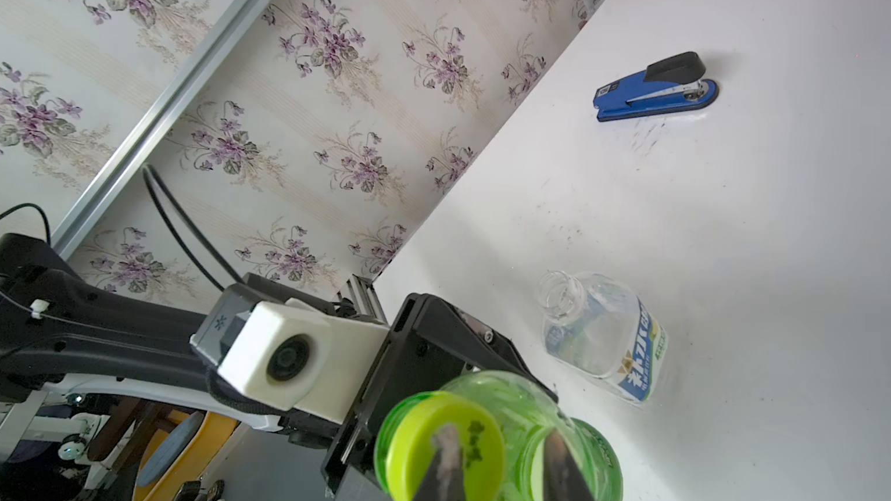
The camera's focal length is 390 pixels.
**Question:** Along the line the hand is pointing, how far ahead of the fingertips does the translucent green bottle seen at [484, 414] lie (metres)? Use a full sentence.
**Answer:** The approach depth from the fingertips to the translucent green bottle seen at [484, 414] is about 0.012 m.

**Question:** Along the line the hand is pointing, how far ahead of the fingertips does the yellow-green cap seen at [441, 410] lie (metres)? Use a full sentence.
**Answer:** The approach depth from the fingertips to the yellow-green cap seen at [441, 410] is about 0.008 m.

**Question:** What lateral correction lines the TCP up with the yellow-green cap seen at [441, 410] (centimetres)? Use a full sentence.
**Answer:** The side offset from the fingertips to the yellow-green cap seen at [441, 410] works out to 1.4 cm to the left.

